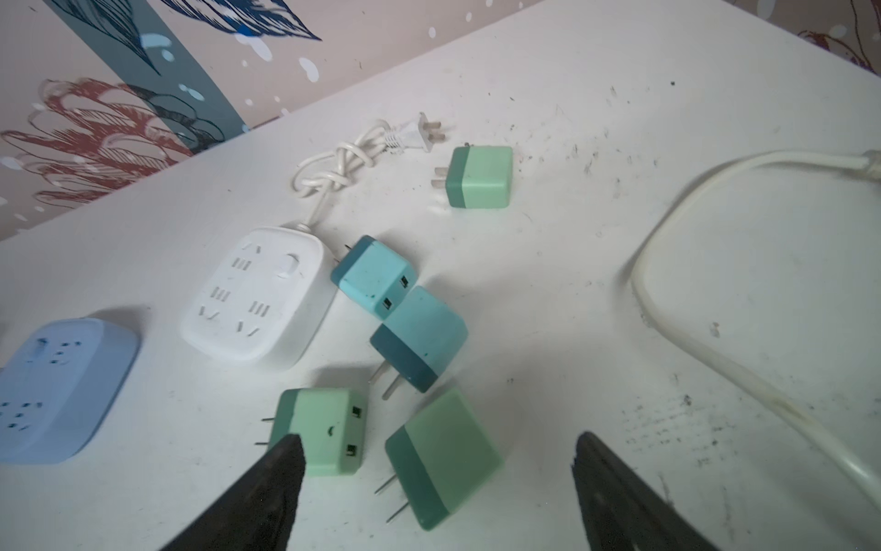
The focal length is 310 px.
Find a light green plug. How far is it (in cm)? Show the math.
Position in the image: (319, 414)
Edge pixels: (272, 427), (364, 435)
Size in pixels = √((364 - 272)² + (435 - 427)²) = 92 px
True size ≈ 5.0 cm
Depth = focal length × true size / size in pixels = 310 × 5.0 / 92 = 16.8 cm
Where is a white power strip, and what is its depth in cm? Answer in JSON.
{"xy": [255, 314], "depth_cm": 20.8}
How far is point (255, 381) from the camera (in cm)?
21.9
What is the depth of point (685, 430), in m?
0.147
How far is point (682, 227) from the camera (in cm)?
19.5
